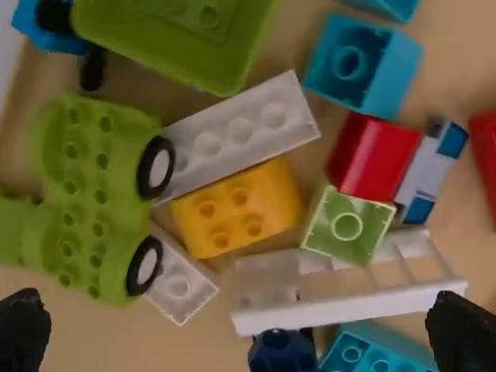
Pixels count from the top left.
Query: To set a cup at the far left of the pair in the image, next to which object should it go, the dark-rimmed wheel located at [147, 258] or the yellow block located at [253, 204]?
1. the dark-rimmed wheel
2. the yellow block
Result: 1
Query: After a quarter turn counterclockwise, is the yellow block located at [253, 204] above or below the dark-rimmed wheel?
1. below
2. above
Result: 2
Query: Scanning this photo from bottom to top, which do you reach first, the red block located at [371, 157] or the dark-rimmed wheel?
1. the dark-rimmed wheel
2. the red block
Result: 1
